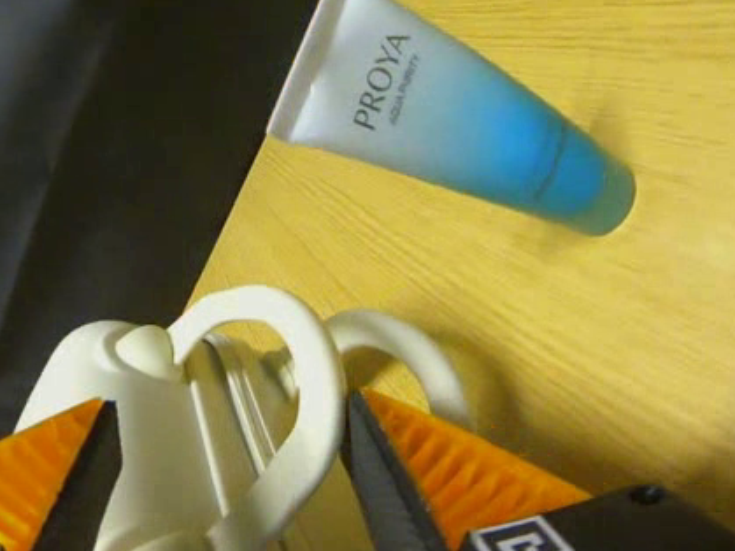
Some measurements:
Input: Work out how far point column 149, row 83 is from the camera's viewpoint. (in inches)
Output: 16
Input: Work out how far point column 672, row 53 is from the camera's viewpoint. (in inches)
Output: 7
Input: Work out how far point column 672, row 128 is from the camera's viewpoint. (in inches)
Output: 7
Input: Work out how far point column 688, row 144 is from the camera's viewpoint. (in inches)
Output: 7
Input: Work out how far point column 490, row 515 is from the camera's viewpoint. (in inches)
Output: 4
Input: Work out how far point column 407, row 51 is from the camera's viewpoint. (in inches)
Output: 4
